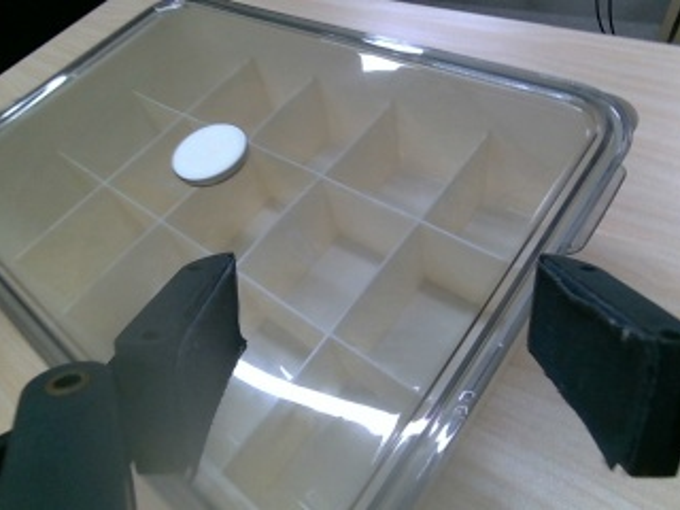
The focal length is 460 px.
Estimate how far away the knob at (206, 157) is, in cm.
21.2
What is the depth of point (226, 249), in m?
0.28
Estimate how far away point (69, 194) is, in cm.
29.0
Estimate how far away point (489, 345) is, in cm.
12.9
